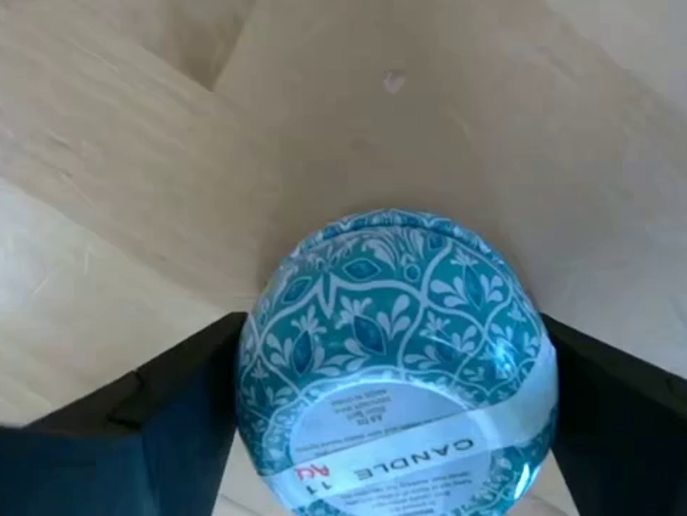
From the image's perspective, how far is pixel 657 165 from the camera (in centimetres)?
8.8

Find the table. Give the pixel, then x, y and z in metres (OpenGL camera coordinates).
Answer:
(63, 258), at (-0.070, 0.000, -0.116)

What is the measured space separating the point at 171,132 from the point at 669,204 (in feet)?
0.336

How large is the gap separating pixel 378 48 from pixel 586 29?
3.6 cm

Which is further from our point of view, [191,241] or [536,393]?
[191,241]

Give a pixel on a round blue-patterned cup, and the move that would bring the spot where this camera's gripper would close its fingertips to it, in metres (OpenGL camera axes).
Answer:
(394, 374), offset (-0.003, 0.000, 0.037)

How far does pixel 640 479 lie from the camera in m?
0.068

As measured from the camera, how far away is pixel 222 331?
0.092m

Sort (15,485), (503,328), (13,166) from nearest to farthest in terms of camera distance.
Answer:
(15,485) → (503,328) → (13,166)

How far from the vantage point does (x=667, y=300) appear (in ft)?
0.329

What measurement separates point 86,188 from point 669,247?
0.127 metres

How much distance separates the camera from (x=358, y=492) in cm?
8.3

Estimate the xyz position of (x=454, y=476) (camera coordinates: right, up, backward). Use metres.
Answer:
(0.019, -0.038, -0.081)

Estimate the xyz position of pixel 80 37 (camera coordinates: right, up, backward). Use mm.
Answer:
(-52, 44, -91)

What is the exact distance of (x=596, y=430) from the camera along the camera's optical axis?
0.255 feet

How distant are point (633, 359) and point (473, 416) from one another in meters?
0.031

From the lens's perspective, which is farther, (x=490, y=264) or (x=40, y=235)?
(x=40, y=235)

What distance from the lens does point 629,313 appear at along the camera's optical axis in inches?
4.05

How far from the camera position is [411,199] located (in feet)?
0.320
